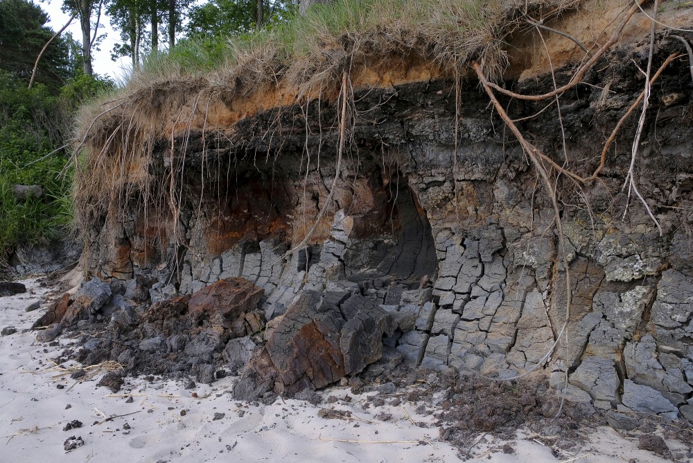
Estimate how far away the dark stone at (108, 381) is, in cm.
313.7
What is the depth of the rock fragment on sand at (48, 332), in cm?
416.8
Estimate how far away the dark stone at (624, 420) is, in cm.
227.9
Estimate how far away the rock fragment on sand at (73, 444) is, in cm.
240.0
